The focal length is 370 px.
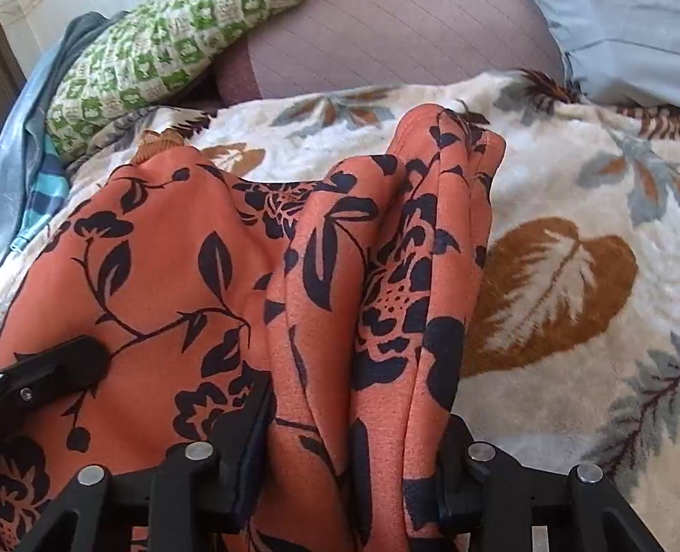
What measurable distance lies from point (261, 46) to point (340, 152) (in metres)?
0.273

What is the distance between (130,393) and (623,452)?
0.227 m

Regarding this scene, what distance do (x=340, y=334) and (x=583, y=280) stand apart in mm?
202

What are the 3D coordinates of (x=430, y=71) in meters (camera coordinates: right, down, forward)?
(0.124, -0.281, 0.450)

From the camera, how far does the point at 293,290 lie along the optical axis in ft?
0.369

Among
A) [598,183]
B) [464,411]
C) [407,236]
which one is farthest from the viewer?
[598,183]

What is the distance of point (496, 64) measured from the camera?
1.365 feet

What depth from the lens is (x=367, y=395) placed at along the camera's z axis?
93 mm

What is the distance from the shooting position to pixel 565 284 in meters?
0.220

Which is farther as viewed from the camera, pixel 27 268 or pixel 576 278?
pixel 27 268

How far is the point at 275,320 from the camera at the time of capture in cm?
11.1

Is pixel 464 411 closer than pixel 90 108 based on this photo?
Yes

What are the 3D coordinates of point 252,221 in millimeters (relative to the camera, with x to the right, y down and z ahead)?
(-43, -27, 181)

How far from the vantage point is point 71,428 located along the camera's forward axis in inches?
4.62

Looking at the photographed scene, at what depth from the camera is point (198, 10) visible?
0.394 meters

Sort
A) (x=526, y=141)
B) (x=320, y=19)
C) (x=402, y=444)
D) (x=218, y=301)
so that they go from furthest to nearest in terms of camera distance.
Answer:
(x=320, y=19), (x=526, y=141), (x=218, y=301), (x=402, y=444)

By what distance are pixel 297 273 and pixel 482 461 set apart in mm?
75

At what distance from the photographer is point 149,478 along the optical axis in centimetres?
7.0

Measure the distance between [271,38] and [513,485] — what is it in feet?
1.910

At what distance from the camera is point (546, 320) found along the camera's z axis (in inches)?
8.14

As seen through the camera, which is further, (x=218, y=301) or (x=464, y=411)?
(x=464, y=411)

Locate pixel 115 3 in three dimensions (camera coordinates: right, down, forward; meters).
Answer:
(-0.607, -0.746, 0.675)

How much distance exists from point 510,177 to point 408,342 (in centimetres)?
23.4
